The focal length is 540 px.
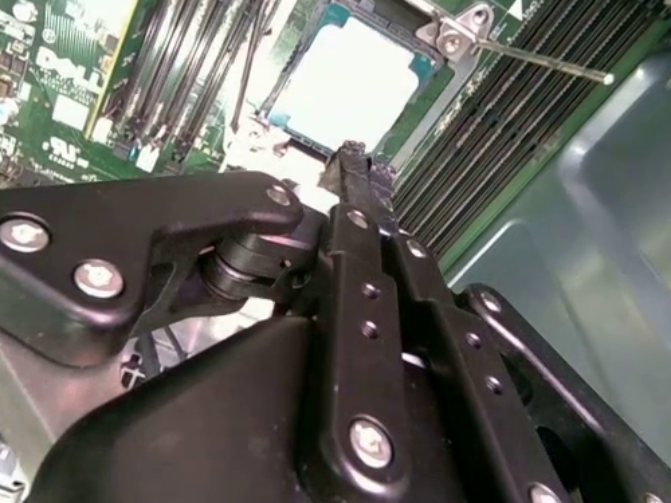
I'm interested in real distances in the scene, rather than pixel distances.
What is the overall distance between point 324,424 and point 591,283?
149 mm

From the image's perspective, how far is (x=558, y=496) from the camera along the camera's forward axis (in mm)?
71

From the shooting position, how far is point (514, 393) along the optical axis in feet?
0.284

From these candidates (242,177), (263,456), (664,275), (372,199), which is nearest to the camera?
(263,456)

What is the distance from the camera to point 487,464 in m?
0.072

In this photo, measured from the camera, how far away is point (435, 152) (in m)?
0.224

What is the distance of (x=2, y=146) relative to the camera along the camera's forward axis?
0.224 m

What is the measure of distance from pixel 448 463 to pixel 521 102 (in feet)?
0.557

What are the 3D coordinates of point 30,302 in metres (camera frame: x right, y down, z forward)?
(-0.038, 0.006, 0.064)

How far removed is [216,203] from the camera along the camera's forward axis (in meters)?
0.099

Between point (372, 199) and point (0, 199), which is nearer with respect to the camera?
point (0, 199)

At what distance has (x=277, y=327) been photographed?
85mm

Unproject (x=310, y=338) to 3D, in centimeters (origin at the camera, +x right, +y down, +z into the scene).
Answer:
(-0.4, 1.4, 8.6)

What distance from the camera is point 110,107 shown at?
195mm

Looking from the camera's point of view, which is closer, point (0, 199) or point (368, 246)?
point (0, 199)

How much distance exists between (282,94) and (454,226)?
0.327 ft

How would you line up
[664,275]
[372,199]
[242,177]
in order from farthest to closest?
1. [664,275]
2. [372,199]
3. [242,177]

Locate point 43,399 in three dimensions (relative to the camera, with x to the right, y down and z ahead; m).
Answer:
(-0.036, 0.018, 0.064)

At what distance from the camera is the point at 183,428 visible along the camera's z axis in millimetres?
62

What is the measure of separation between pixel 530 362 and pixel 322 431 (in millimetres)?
60

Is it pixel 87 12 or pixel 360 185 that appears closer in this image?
pixel 360 185

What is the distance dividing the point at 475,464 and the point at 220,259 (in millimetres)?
60
